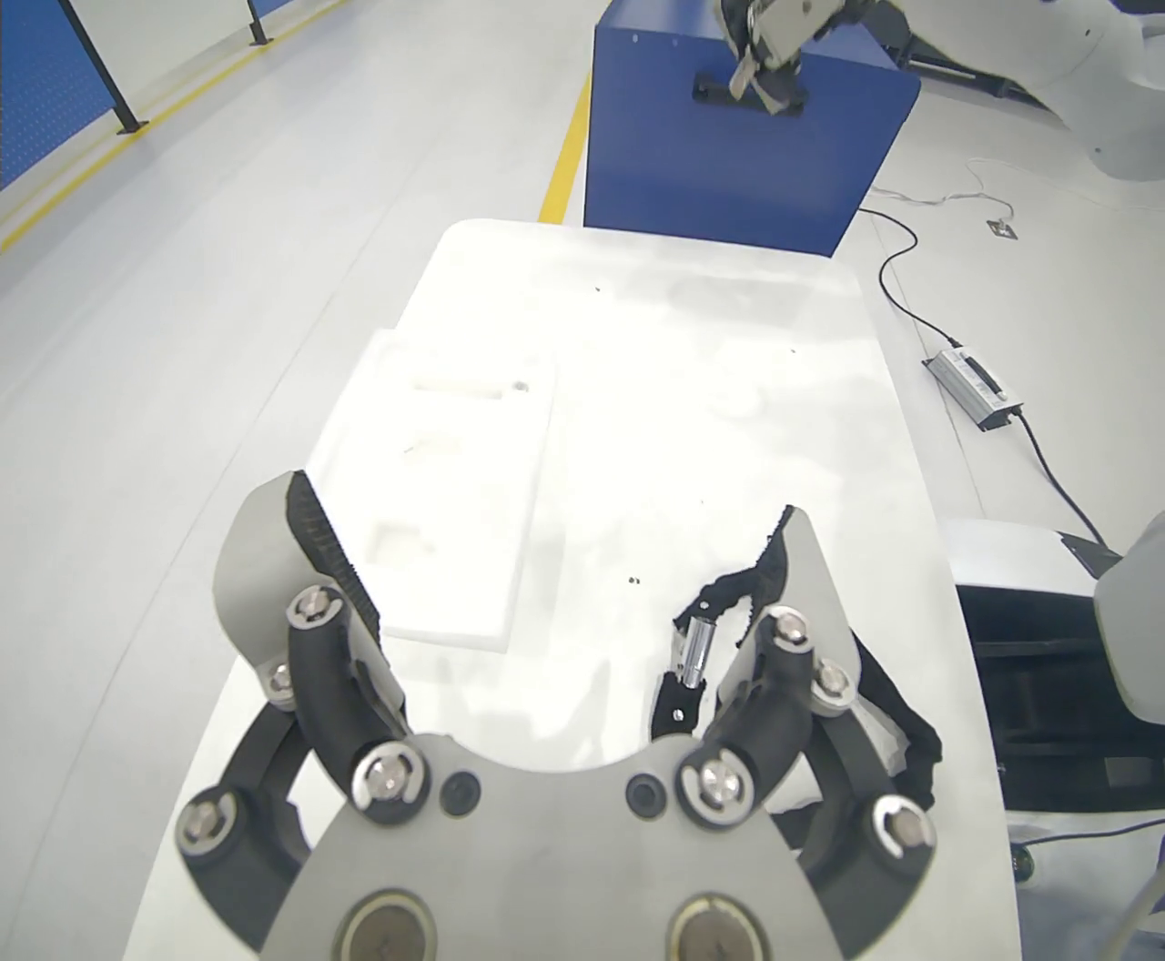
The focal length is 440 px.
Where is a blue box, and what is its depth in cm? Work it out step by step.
Position in the image: (728, 155)
Edges: (590, 106), (891, 144)
Size in pixels = √((891 − 590)² + (144 − 106)²) = 303 px
Physical size ≈ 40.3 cm
Distance from the camera = focal length × physical size / size in pixels = 440 × 40.3 / 303 = 58.5 cm
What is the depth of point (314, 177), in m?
1.877
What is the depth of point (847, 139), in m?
0.533
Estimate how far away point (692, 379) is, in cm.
49.1
